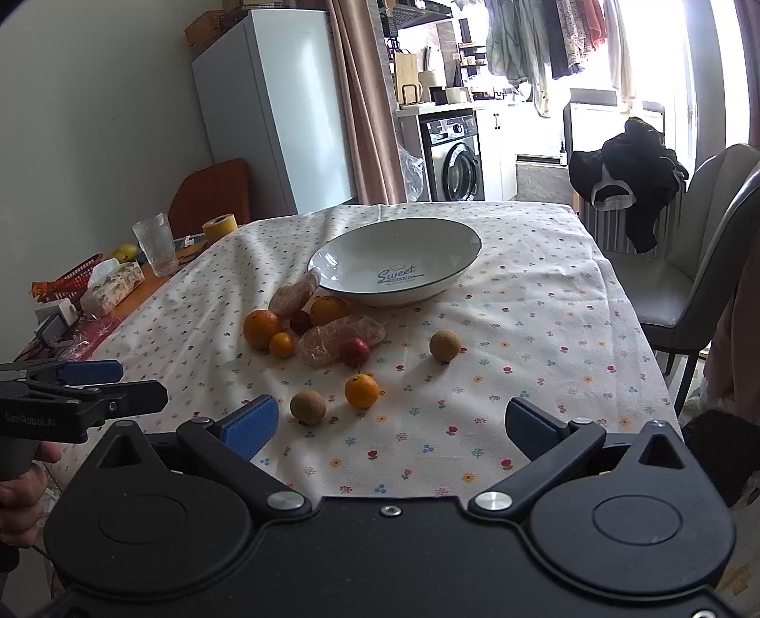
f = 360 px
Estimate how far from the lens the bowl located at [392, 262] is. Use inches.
17.7 in.
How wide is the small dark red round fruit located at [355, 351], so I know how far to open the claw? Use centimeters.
2.4 cm.
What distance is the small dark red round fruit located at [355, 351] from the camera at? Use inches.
11.5 in.
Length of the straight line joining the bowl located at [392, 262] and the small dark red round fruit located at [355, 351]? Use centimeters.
18.7 cm.
